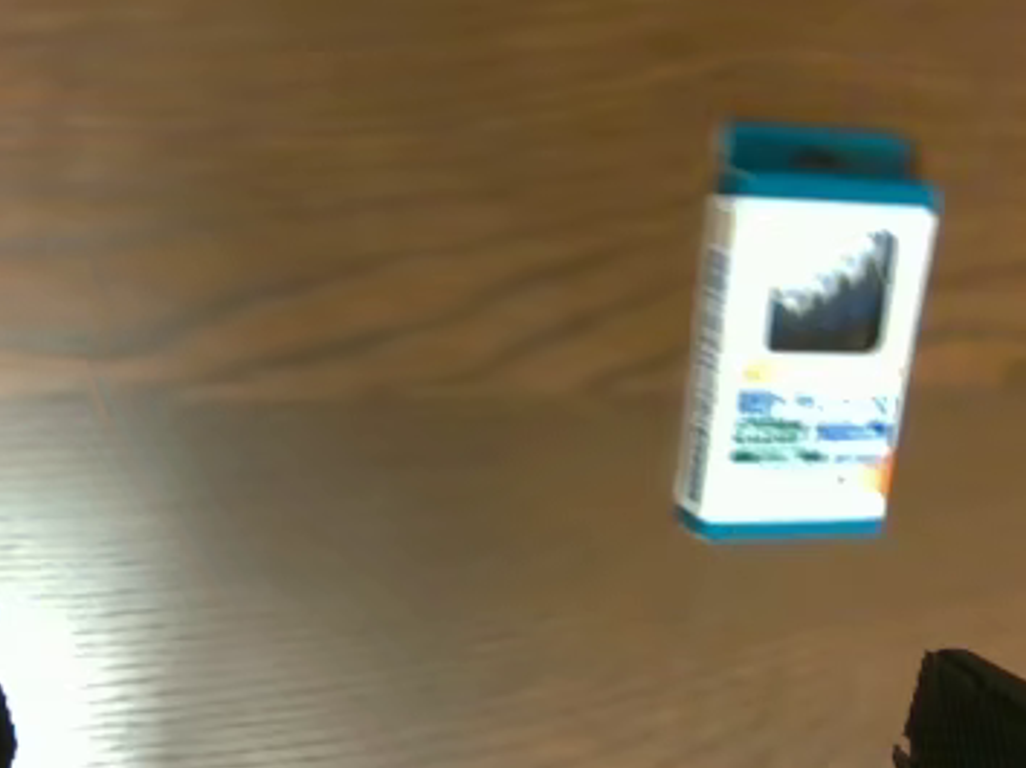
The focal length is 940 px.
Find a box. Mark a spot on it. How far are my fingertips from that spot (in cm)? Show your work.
Where the fingertips would meet: at (447, 729), depth ≈ 9.5 cm
Box: at (821, 210), depth ≈ 32.2 cm
Ahead = object depth - fingertip depth = 32.2 - 9.5 = 22.7 cm
Right of the fingertips ≈ 12.8 cm
Down from the fingertips ≈ -9.4 cm
Distance = sqrt(ahead^2 + right^2 + down^2) = sqrt(22.7^2 + 12.8^2 + (-9.4)^2) = 27.7 cm
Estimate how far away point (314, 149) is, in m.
0.301
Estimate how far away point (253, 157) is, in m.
0.298
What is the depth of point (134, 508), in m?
0.315
